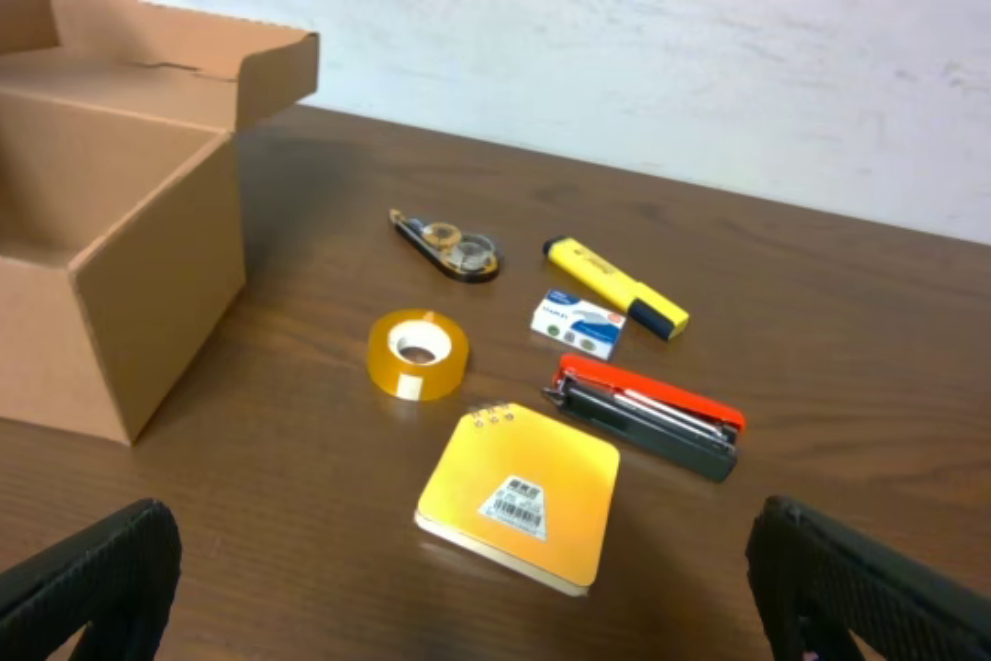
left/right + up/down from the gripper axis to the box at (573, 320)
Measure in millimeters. The sideways and vertical offset from the gripper's axis to the box at (573, 320) is 71 mm right and 77 mm down.
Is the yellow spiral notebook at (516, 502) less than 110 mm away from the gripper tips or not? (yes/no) No
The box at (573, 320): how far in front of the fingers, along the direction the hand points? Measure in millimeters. It's 265 mm.
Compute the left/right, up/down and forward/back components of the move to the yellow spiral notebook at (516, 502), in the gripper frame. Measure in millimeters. Go 27 mm right, 109 mm down and 137 mm forward.
